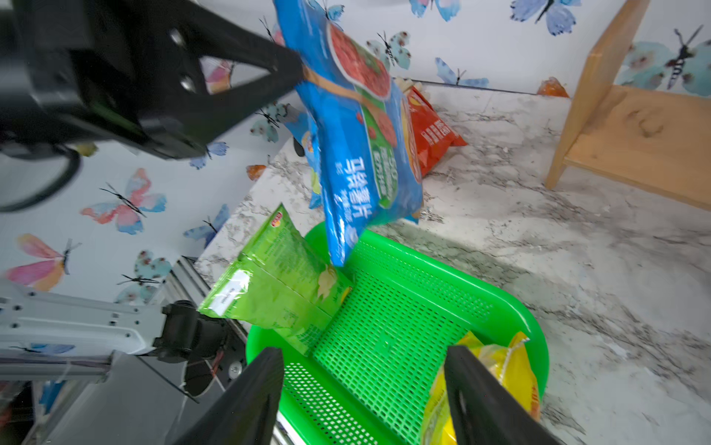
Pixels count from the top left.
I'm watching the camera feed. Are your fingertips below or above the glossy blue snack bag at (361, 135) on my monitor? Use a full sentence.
The fingertips appear below the glossy blue snack bag at (361, 135) in the picture.
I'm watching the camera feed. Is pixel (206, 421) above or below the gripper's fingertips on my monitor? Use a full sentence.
Pixel (206, 421) appears below the gripper's fingertips in the image.
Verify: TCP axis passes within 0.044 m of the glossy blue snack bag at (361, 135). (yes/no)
no
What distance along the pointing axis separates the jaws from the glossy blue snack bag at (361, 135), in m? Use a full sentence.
Looking down the gripper's axis, the fingertips are behind the glossy blue snack bag at (361, 135) by 0.10 m.
